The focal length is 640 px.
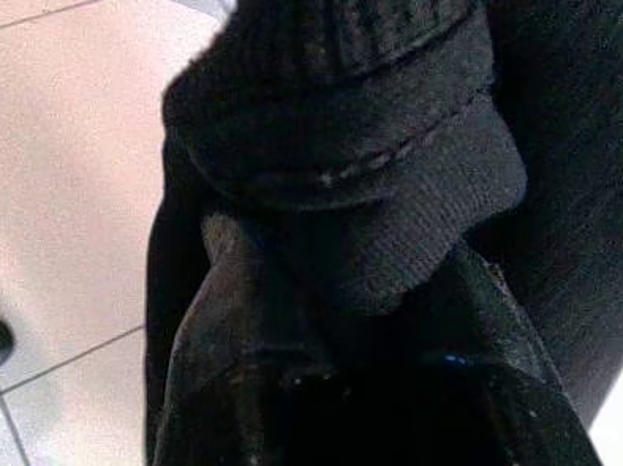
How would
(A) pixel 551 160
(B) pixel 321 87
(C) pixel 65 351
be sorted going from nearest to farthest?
(B) pixel 321 87 < (A) pixel 551 160 < (C) pixel 65 351

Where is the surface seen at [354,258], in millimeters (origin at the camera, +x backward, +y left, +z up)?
(-61, -4, -2)

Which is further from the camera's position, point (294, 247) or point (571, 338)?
point (571, 338)

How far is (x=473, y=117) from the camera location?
0.06m

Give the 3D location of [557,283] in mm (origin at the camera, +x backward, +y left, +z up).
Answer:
(-82, -32, -6)

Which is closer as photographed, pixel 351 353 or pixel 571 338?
pixel 351 353

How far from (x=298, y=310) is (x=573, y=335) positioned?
45mm

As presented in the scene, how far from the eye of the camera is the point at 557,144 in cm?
7.6

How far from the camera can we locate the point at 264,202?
62 millimetres

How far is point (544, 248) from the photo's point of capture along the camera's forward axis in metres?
0.08

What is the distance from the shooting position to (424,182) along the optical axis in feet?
0.20

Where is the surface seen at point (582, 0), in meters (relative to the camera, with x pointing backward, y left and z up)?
(-0.068, -0.029, 0.025)

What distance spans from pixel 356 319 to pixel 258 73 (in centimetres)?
2.6

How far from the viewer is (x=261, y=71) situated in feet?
0.19

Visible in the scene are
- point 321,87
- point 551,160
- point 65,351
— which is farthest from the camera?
point 65,351

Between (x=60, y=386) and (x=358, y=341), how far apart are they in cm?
73.2

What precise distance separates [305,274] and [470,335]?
1.7 cm

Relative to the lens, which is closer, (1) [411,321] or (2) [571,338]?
(1) [411,321]

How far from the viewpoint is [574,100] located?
74mm

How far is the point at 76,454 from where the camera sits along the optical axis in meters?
0.69

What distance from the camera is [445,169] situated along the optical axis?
6.1cm

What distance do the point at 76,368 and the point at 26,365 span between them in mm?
58

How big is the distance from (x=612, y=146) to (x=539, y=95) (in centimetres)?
1.1
